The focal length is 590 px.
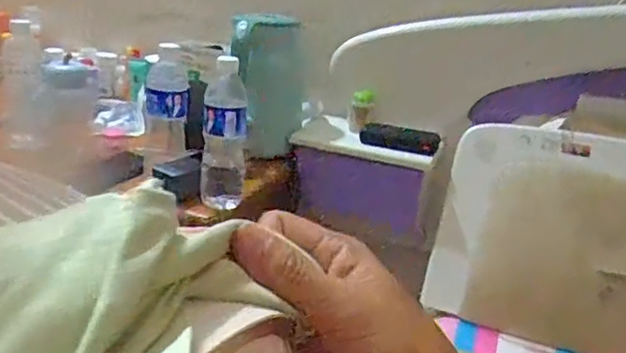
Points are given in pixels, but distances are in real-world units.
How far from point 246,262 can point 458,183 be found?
78.0 cm

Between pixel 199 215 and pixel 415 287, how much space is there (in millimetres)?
409

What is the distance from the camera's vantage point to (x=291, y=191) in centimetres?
103.4

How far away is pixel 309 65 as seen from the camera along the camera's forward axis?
124.4 cm

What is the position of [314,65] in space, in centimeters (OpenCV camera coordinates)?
(0.3, -23.3, 123.6)

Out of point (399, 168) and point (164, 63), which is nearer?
point (164, 63)

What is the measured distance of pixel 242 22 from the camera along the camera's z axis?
92.4 cm

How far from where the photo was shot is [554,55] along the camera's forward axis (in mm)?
912

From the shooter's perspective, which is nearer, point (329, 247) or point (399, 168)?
point (329, 247)

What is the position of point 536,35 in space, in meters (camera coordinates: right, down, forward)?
(0.349, -0.221, 0.923)

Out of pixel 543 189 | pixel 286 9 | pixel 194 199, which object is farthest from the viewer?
pixel 286 9

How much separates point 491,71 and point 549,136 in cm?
14.8

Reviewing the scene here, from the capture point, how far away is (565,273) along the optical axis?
0.996 m

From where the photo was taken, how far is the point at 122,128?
1.096m

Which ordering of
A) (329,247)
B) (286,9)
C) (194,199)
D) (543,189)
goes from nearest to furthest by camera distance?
(329,247)
(194,199)
(543,189)
(286,9)

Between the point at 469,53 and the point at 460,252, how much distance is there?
34.4 cm

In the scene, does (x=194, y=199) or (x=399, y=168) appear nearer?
(x=194, y=199)

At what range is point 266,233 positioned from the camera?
0.861 feet

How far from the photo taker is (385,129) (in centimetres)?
103.0

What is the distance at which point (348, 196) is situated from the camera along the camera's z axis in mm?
1080

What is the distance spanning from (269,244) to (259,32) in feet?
2.423

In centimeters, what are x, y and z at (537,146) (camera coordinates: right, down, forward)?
(36.4, -4.8, 95.5)

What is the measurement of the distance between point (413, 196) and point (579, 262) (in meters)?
0.284
